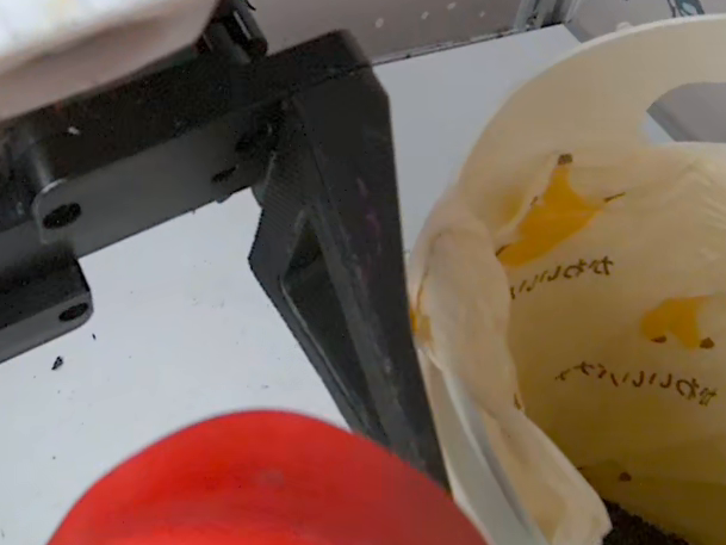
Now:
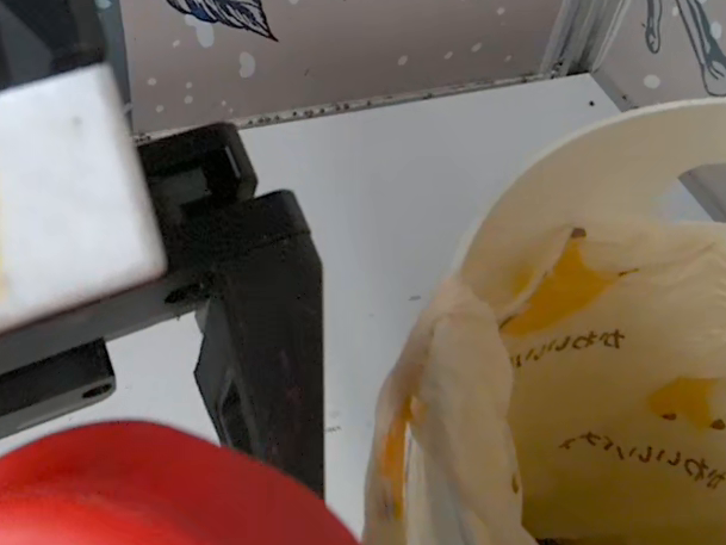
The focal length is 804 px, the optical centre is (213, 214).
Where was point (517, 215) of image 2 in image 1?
[507, 139]
